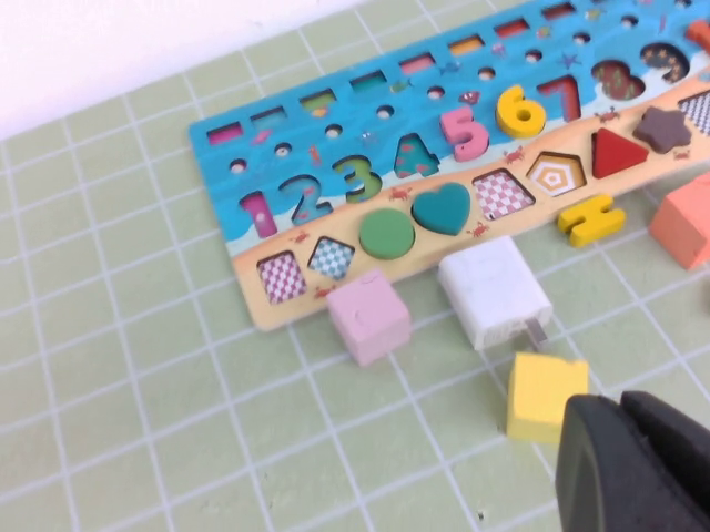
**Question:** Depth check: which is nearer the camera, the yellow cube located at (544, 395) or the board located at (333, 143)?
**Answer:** The closer one is the yellow cube.

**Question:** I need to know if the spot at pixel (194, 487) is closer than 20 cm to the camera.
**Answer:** No.

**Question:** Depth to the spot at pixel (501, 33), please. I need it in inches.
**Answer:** The spot at pixel (501, 33) sits about 20.2 in away.

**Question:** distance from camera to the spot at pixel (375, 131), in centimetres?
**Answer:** It's 47.3 cm away.

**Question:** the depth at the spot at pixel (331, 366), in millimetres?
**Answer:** 392 mm from the camera.

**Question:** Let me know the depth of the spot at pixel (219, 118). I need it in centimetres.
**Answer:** It's about 49.8 cm away.

